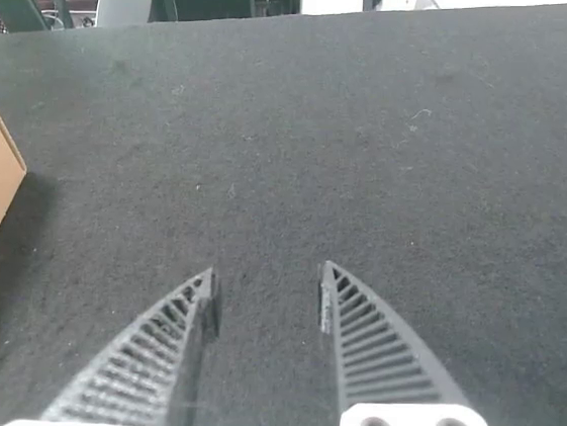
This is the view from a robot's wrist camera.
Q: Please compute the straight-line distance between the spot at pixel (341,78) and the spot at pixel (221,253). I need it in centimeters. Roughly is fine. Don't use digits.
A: nineteen centimetres
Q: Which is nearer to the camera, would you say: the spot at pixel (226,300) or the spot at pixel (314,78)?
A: the spot at pixel (226,300)
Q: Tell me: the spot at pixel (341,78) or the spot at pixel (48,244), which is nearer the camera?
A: the spot at pixel (48,244)
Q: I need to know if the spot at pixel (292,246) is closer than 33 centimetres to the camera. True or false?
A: true
